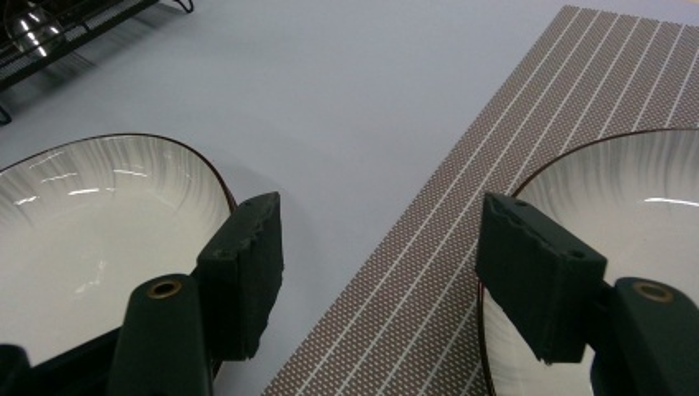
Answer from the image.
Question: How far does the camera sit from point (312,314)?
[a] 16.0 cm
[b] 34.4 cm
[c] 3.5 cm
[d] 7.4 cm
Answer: [a] 16.0 cm

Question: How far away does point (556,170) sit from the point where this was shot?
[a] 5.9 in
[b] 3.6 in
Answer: [a] 5.9 in

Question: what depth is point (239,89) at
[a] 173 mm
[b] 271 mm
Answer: [b] 271 mm

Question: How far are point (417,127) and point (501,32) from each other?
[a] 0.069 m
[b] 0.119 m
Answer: [b] 0.119 m

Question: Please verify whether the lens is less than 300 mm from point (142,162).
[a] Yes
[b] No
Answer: [a] Yes

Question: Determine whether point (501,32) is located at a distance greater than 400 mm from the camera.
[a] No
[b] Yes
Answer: [a] No

